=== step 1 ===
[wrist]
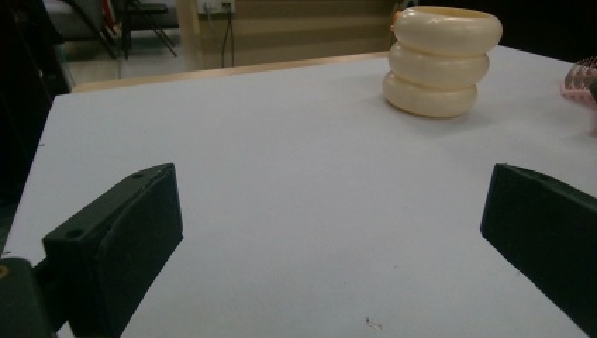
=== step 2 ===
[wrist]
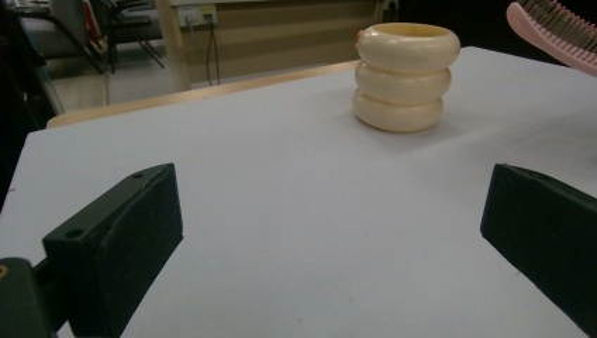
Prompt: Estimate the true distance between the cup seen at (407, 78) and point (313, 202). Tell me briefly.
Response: Approximately 16.2 centimeters.

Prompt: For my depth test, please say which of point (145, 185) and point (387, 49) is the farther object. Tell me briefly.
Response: Point (387, 49), it's more distant.

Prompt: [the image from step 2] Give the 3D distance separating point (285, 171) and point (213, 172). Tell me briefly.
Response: Roughly 6.7 centimeters in a straight line.

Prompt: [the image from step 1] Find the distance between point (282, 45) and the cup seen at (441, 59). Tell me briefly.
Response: About 145.4 centimeters.

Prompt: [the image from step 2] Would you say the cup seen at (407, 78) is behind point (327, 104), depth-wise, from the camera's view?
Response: No

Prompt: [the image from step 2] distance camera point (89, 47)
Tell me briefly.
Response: Roughly 318.6 centimeters from the viewpoint.

